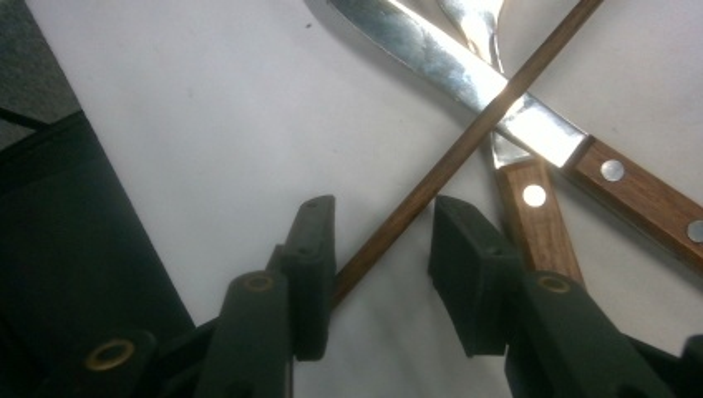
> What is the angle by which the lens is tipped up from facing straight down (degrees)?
8 degrees
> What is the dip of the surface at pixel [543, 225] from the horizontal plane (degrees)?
2 degrees
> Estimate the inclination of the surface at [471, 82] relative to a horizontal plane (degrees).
14 degrees
